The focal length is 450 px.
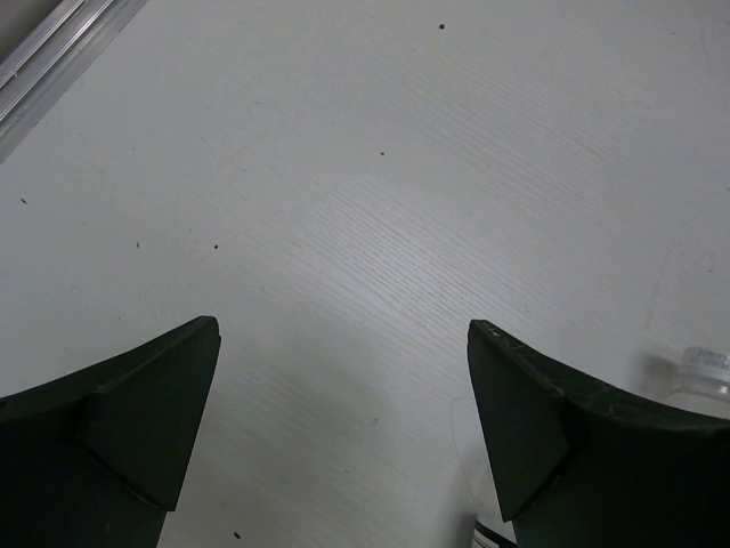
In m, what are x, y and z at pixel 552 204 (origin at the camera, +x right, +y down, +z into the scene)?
(0.126, -0.047, 0.287)

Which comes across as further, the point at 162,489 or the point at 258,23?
the point at 258,23

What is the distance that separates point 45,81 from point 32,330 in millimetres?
149

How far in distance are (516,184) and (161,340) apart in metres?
0.240

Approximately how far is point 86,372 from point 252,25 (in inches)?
10.18

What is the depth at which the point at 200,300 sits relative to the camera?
252mm

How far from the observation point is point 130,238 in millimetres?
252

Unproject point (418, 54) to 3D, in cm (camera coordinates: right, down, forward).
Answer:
(4.0, -14.7, 29.2)

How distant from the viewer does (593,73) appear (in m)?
0.306

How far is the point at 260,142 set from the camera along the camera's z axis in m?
0.270

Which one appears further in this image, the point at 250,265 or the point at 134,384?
the point at 250,265

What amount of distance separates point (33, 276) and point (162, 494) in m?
0.193

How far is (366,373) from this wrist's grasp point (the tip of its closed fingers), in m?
0.115

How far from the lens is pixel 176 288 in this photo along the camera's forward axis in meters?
0.251

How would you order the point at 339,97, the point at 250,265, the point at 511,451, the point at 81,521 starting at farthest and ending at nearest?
the point at 339,97 > the point at 250,265 > the point at 511,451 > the point at 81,521

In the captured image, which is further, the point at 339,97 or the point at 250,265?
the point at 339,97

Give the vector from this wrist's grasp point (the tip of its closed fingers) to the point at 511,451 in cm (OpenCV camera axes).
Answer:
(4.2, 2.5, -4.3)

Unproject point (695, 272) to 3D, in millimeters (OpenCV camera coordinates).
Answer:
(224, -4, 292)

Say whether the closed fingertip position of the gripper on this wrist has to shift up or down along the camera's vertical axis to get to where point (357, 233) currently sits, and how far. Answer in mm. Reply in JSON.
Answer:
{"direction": "up", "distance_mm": 44}

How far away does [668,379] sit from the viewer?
0.916 ft

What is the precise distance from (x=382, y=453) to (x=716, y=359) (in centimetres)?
18.9

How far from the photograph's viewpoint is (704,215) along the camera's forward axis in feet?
0.983

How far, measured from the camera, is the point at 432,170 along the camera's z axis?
281mm

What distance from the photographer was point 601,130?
300 millimetres

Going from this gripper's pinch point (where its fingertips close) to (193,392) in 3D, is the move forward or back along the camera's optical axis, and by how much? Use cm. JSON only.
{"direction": "back", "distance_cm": 2.0}

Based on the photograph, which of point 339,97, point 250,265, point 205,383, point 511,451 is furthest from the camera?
point 339,97

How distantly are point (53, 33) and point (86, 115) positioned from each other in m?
0.063
